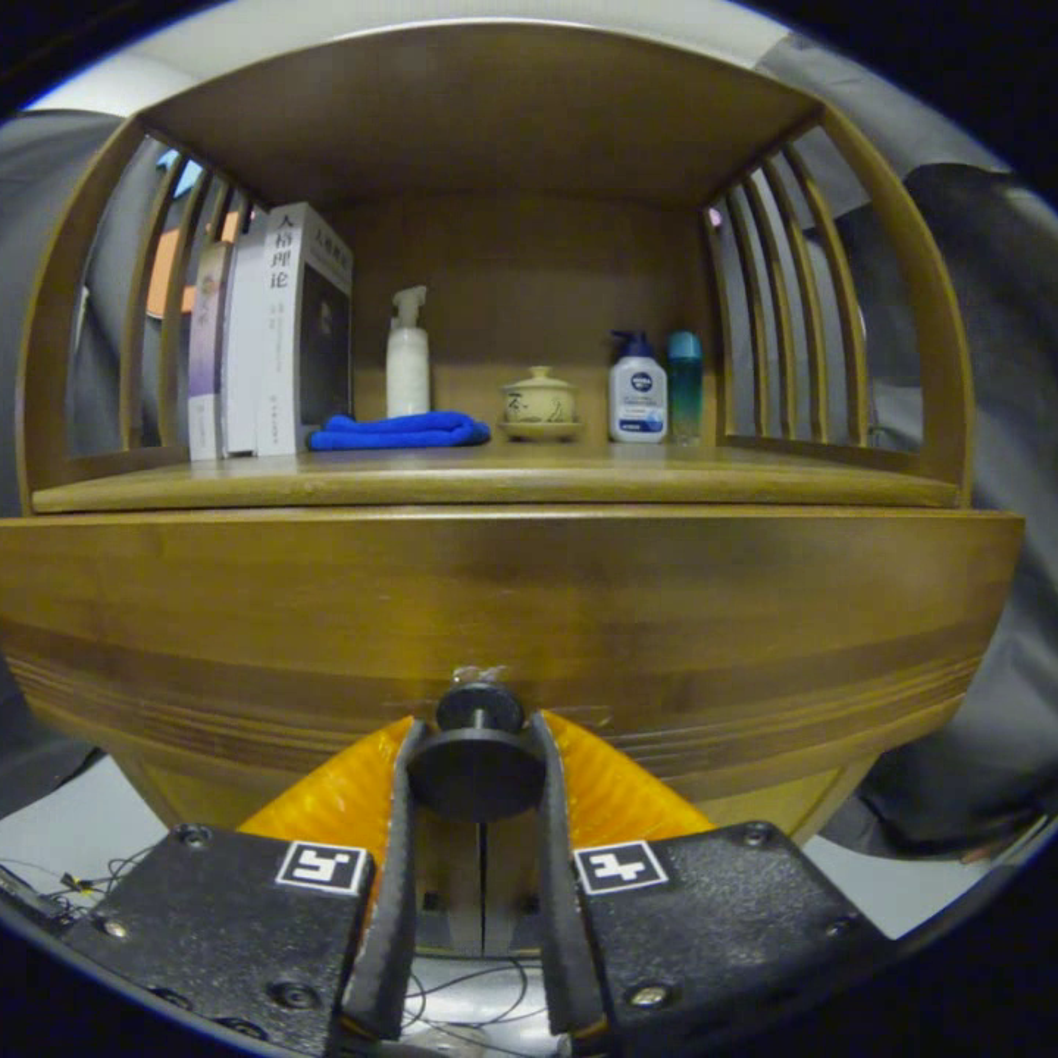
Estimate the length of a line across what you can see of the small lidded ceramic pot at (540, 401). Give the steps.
True size ≈ 6.9 cm
Edge pixels: (503, 404), (576, 404)
Size in the image = 576 - 503 = 73 px
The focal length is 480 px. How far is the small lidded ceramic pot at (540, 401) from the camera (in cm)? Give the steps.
Depth = focal length · true size / size in the image = 480 · 6.9 / 73 = 45.4 cm
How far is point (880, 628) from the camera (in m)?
0.134
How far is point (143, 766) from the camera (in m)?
0.162
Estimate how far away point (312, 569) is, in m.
0.132
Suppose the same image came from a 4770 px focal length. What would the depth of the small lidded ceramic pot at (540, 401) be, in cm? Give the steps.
Depth = focal length · true size / size in the image = 4770 · 6.9 / 73 = 450.9 cm
